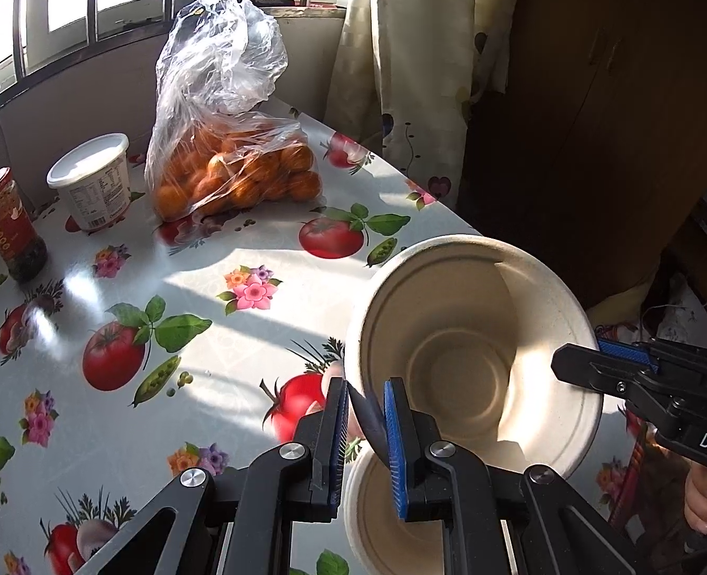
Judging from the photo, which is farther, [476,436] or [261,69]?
[261,69]

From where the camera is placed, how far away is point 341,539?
163 millimetres

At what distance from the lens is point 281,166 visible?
1.116 ft

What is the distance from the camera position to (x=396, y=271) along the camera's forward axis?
0.147 m

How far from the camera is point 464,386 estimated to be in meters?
0.165

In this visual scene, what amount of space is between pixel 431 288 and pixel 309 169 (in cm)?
25.7

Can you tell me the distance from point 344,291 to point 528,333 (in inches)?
6.70

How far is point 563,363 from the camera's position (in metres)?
0.128

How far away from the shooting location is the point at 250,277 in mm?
290

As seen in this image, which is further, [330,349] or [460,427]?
[330,349]

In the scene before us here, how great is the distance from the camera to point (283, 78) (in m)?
0.563

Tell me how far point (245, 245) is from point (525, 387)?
0.914 feet

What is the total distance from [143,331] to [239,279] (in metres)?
0.102

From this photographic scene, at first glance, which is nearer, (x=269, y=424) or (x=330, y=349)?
(x=269, y=424)

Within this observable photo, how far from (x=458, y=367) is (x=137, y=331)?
0.257 metres

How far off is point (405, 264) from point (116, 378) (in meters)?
0.242

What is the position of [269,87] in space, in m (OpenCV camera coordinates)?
(-0.072, -0.170, 0.230)

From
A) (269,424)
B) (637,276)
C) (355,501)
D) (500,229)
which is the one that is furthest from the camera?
(500,229)

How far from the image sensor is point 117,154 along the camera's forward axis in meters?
0.274

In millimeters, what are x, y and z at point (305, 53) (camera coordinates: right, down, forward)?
(-105, -497, 549)

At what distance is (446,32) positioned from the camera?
38.2cm

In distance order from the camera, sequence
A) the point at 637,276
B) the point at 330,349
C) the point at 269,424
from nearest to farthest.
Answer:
1. the point at 269,424
2. the point at 330,349
3. the point at 637,276

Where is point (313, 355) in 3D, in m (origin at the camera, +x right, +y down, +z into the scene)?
(-0.032, 0.053, 0.249)
